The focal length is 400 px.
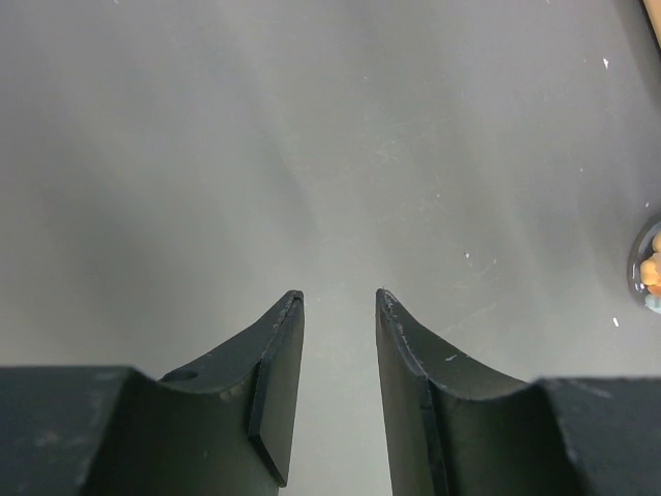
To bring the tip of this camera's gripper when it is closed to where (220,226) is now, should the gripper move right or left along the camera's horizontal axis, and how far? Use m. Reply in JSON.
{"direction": "left", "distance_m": 0.064}

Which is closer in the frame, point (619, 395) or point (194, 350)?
point (619, 395)

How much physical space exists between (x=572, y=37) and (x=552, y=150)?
70 millimetres

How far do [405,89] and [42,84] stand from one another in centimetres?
18.6

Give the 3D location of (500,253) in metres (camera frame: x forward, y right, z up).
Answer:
(0.268, 0.110, -0.003)

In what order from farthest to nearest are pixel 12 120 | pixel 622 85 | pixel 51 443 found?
pixel 622 85 → pixel 12 120 → pixel 51 443

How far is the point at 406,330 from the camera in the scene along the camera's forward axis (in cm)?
10.3

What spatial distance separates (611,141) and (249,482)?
309mm

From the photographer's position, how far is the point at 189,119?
208 mm

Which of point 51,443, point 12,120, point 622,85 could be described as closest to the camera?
point 51,443

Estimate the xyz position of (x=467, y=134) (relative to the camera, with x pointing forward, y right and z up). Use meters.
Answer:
(0.247, 0.081, 0.070)

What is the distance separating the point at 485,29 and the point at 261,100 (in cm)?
14.1

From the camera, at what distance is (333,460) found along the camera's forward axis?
265 mm

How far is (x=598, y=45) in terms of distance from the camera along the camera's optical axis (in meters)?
0.26

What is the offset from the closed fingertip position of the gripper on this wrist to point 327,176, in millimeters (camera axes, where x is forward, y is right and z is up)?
(82, -5, 61)

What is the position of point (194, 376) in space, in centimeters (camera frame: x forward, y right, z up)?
(7.4, -2.6, -2.4)

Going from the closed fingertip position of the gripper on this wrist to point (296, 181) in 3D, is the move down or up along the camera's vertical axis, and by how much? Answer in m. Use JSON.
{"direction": "up", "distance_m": 0.057}

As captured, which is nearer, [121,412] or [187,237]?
[121,412]

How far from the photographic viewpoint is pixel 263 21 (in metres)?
0.21

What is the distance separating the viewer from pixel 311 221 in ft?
0.77

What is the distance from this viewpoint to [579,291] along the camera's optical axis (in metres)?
0.29

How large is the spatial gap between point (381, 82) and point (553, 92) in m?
0.12

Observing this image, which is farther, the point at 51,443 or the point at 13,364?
the point at 13,364

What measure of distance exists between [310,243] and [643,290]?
0.836 ft

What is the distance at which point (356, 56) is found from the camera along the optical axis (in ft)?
0.73

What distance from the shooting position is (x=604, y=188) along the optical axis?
27.9 cm

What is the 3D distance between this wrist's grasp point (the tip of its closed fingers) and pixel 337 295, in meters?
0.10
